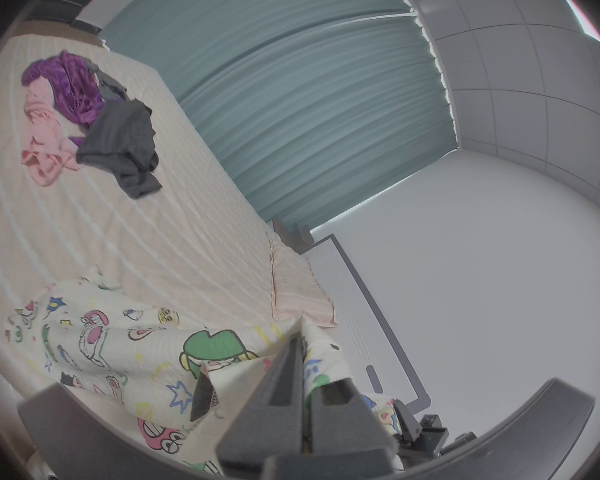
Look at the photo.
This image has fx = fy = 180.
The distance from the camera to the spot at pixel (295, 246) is 1.82 metres.
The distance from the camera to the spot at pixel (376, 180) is 1.81 metres.
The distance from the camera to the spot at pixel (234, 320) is 0.53 metres.
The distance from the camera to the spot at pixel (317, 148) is 1.55 metres.
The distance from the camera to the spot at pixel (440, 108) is 1.41 metres.
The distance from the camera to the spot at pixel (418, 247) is 1.12 metres.
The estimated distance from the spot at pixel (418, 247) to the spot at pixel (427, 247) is 0.07 metres.
